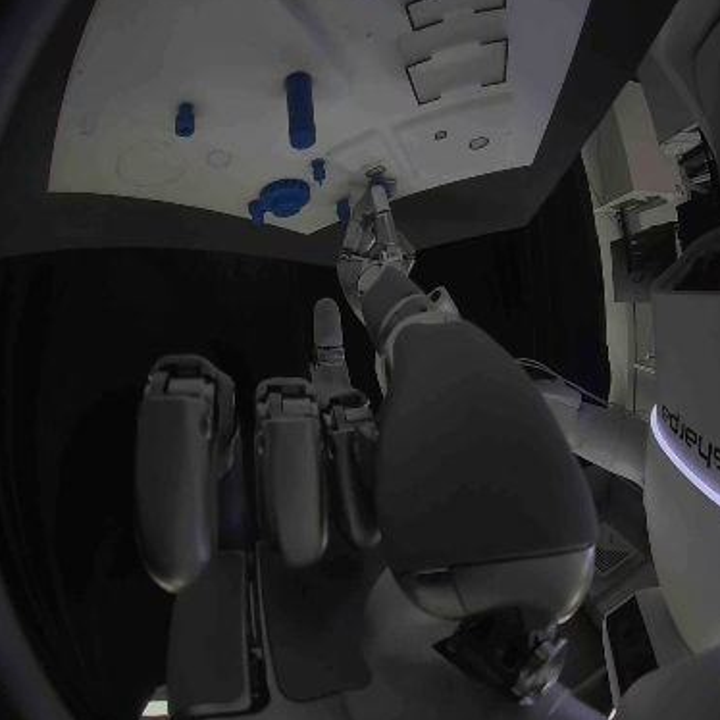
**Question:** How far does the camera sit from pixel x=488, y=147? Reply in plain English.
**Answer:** 23.7 cm.

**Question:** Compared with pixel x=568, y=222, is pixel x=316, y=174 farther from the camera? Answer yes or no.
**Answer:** No

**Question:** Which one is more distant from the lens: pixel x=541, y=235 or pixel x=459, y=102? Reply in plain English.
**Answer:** Looks like pixel x=541, y=235.

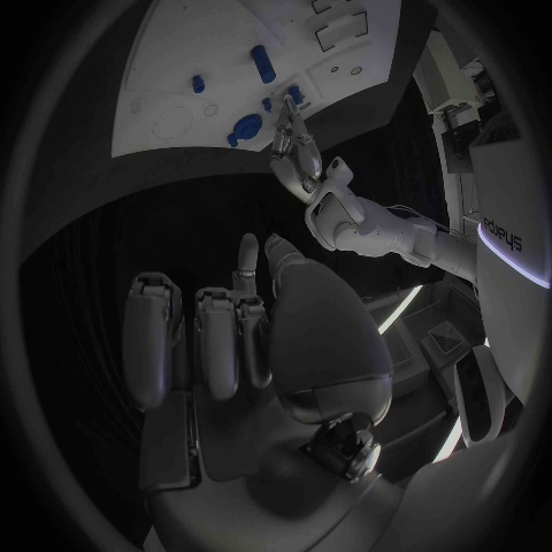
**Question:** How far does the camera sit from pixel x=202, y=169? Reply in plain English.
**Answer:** 38.5 cm.

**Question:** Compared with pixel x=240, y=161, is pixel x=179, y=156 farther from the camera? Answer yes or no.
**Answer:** No

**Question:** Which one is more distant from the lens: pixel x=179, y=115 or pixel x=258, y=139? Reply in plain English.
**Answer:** Looks like pixel x=258, y=139.

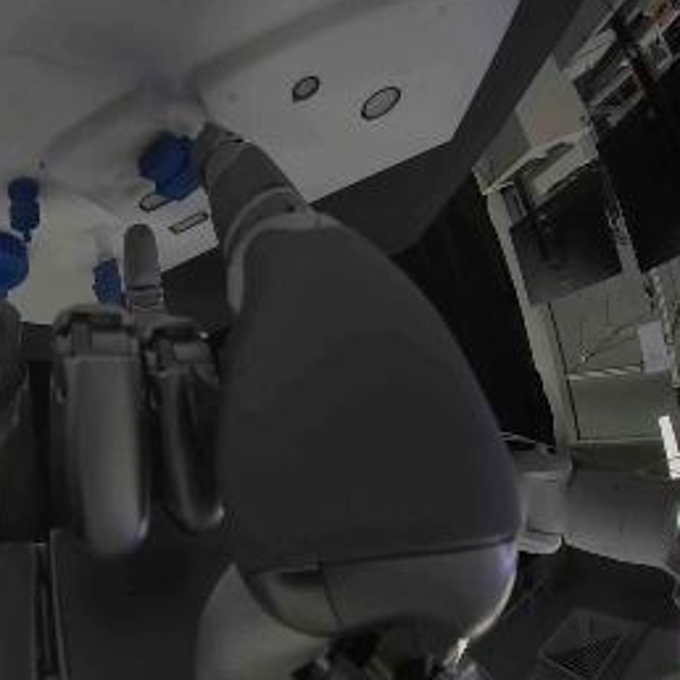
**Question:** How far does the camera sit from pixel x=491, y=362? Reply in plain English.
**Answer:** 126.3 cm.

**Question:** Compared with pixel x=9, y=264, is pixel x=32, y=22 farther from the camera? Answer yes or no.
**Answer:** No

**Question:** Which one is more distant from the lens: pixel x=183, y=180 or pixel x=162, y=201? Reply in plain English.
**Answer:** Looks like pixel x=162, y=201.

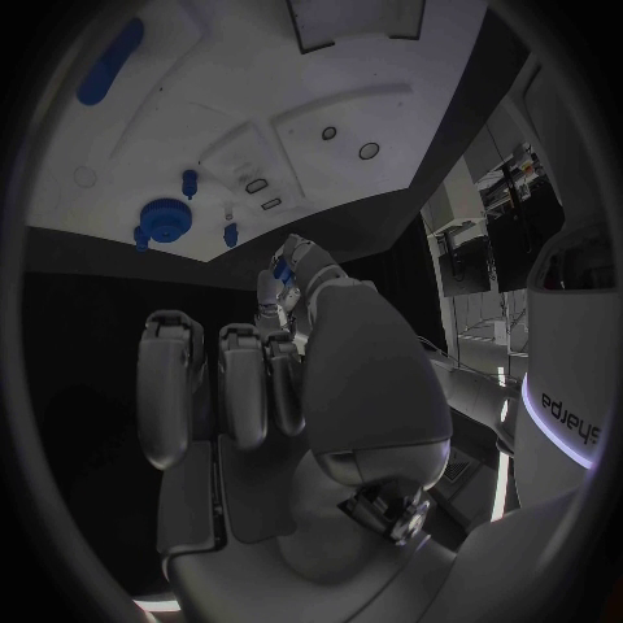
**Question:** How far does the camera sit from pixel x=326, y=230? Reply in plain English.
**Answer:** 34.2 cm.

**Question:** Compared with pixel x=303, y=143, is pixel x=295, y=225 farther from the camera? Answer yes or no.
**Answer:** Yes

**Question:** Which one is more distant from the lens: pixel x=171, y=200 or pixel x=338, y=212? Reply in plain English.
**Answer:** Looks like pixel x=338, y=212.

